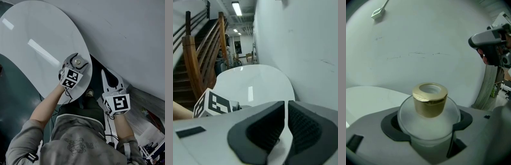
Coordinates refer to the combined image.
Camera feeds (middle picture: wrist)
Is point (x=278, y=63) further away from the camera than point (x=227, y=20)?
No
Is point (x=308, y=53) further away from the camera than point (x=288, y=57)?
No
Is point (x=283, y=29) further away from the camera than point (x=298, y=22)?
Yes
